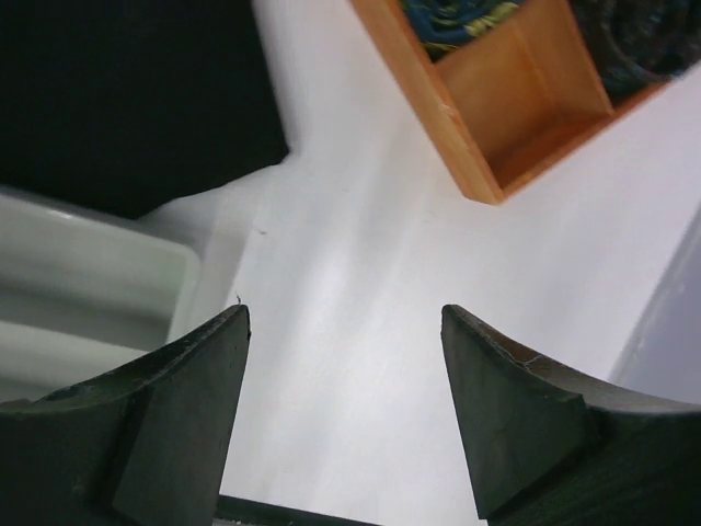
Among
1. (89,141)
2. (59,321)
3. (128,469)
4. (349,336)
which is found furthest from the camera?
(349,336)

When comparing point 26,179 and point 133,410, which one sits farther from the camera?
point 26,179

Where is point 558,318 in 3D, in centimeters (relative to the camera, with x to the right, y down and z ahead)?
(16.8, 4.4, 34.4)

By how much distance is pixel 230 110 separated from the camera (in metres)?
0.242

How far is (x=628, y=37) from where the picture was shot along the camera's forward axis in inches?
9.80

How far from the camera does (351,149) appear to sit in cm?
28.2

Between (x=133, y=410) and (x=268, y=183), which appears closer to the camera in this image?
(x=133, y=410)

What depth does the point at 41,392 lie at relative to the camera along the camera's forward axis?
28.1 cm

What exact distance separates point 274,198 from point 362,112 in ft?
0.263

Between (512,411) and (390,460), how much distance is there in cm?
29.3

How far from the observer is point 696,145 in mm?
328

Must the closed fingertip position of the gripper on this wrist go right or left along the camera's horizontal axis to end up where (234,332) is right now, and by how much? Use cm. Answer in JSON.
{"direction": "left", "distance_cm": 3.3}

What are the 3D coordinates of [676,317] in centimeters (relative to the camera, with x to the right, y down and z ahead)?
(29.8, 4.8, 38.7)

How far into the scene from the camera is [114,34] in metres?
0.211

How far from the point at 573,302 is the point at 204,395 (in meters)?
0.323

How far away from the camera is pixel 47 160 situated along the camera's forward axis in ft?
0.728

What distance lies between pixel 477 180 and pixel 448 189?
0.039m

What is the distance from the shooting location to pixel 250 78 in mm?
241

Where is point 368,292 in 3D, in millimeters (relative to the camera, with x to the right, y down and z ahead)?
(13, 20, 308)

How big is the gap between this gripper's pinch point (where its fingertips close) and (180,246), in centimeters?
12.5

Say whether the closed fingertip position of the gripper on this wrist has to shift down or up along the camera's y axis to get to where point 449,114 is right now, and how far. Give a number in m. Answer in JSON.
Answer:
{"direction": "up", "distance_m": 0.101}

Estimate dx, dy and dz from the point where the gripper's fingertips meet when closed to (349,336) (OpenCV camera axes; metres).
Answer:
(0.001, 0.036, 0.165)

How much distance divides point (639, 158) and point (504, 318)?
15.8cm

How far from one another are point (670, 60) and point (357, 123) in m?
0.185

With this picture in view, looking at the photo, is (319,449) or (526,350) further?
(319,449)

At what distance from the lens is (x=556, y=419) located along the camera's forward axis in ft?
0.225

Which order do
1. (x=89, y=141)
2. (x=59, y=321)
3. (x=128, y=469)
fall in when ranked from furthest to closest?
(x=59, y=321)
(x=89, y=141)
(x=128, y=469)
